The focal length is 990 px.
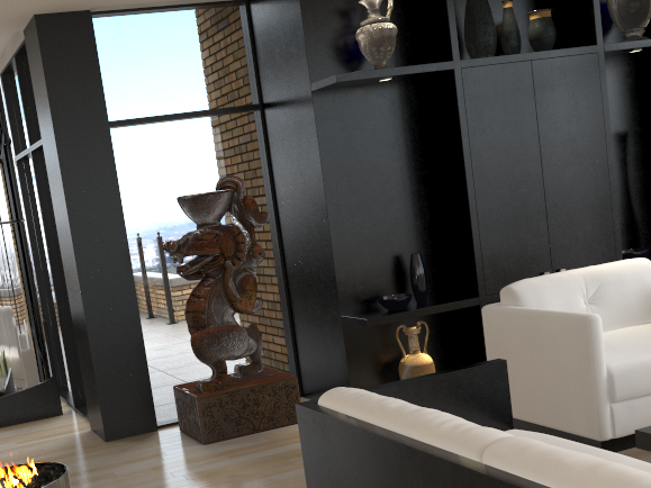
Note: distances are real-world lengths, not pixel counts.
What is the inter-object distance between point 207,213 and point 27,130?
6.93ft

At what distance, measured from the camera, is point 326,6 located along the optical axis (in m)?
6.14

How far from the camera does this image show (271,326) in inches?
272

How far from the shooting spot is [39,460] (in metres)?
6.03

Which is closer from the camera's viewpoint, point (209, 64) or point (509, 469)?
point (509, 469)

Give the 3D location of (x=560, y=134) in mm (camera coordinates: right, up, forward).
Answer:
(1444, 668, 6427)

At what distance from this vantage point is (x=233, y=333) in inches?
239

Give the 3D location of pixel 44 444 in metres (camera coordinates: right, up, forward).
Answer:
(-1.89, -1.34, 6.45)

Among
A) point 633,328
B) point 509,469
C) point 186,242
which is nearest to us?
point 509,469

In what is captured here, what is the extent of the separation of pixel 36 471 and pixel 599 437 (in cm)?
239

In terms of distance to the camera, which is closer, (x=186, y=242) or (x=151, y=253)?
(x=186, y=242)

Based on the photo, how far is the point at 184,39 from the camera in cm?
666

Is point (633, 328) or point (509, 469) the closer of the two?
point (509, 469)

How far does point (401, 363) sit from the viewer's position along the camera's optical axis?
6.16 m

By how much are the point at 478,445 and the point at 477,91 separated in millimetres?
4025

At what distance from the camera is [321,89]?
6072 mm

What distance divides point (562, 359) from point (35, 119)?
4.49m

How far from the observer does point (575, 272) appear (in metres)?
5.08

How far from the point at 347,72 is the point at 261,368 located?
1.94m

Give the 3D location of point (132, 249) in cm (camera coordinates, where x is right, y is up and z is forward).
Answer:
(-128, -3, 650)

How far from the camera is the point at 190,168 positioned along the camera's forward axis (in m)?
6.67

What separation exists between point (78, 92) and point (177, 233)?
1.11 m

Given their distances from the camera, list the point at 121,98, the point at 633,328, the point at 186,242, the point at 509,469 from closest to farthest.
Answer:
the point at 509,469 → the point at 633,328 → the point at 186,242 → the point at 121,98
